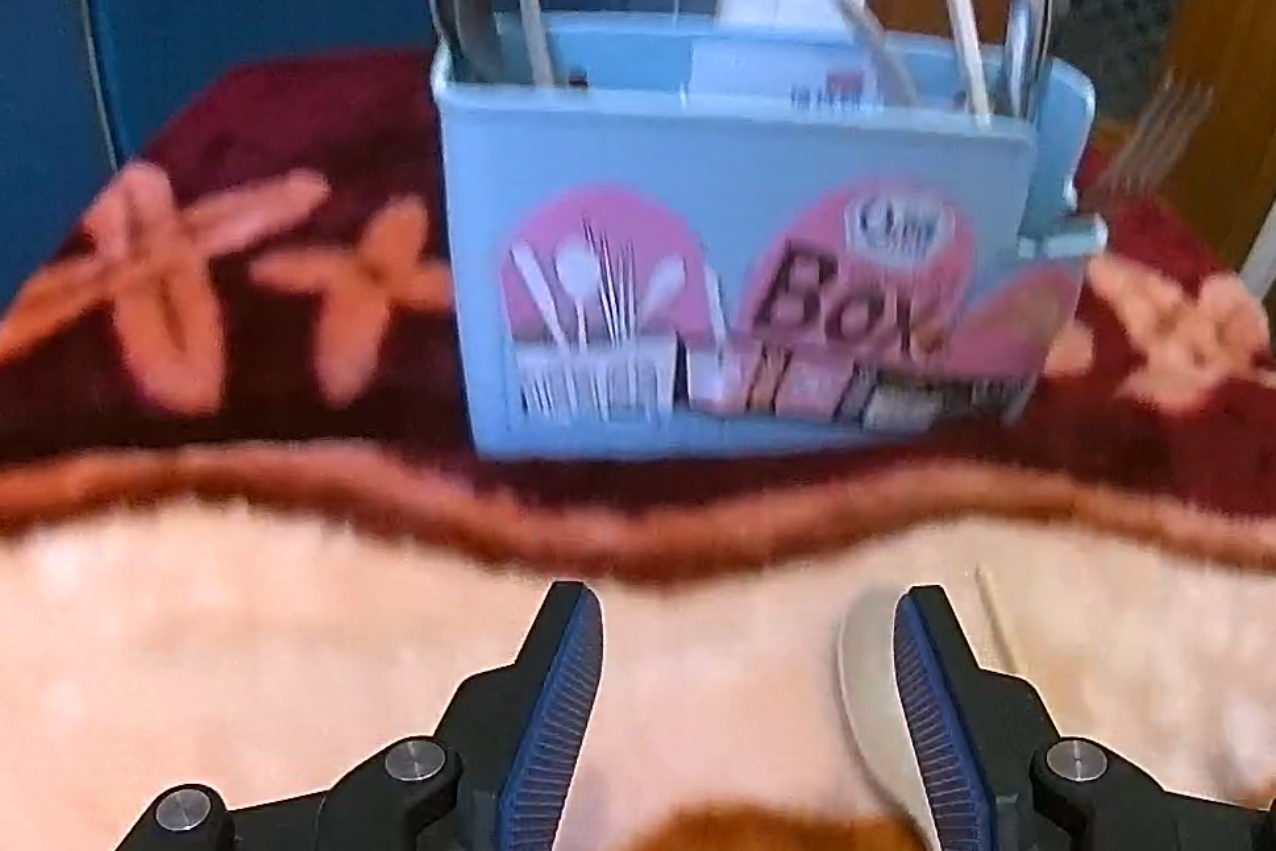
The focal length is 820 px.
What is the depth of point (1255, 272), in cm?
135.0
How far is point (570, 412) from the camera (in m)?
0.22
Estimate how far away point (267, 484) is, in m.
0.20
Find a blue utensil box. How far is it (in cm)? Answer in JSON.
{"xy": [710, 249], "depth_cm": 19.3}
